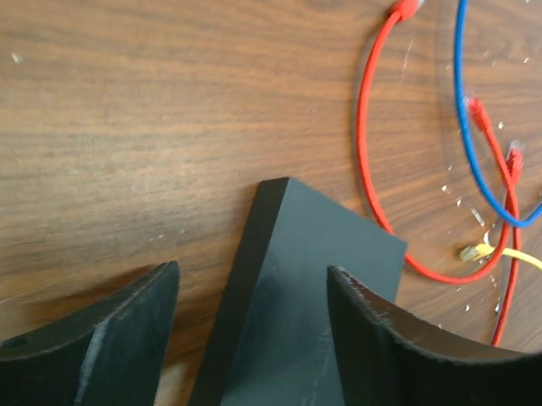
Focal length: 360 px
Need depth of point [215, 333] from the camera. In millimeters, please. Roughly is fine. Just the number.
165
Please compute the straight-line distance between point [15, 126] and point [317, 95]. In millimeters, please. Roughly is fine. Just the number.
152
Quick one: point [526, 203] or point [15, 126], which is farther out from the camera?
point [526, 203]
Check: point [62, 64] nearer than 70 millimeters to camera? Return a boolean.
False
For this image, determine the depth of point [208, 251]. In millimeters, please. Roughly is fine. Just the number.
170
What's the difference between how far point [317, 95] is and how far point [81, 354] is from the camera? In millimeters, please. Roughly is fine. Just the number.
145
